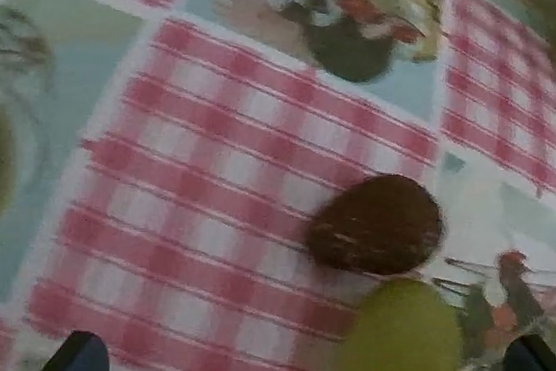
**Which side of the image, left or right, is farther from the green mango?
(A) left
(B) right**
(A)

**If objects were handed over in order from the top of the image to the bottom, which of the dark brown fruit seen at x=377, y=224 or the green mango would be handed over first?
(A) the green mango
(B) the dark brown fruit**
(B)

**If the picture were flipped upside down, would the green mango be above the dark brown fruit seen at x=377, y=224?
(A) no
(B) yes**
(B)

